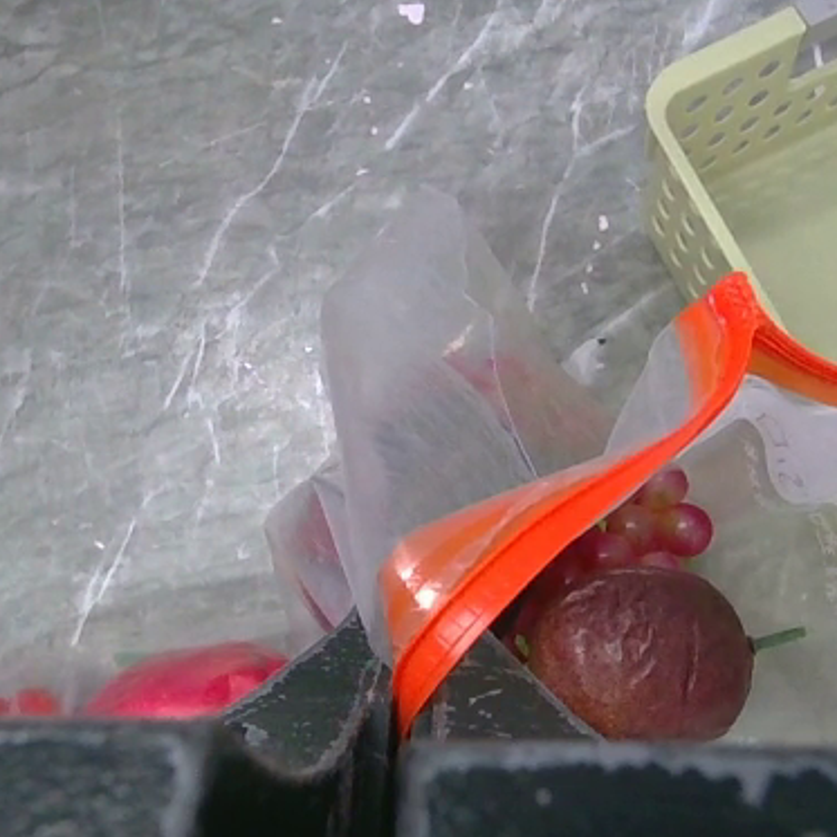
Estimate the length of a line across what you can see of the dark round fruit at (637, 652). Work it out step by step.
Real span ≈ 6.4 cm
Edges: (530, 652), (752, 652)
Apparent span = 752 - 530 = 222 px
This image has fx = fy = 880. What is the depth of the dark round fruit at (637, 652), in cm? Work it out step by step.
Depth = focal length · real span / apparent span = 880 · 6.4 / 222 = 25.4 cm
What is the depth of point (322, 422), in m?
0.368
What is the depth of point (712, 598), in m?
0.255
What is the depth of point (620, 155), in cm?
38.3
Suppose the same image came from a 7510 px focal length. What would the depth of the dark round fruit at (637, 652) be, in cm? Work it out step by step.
Depth = focal length · real span / apparent span = 7510 · 6.4 / 222 = 216.5 cm
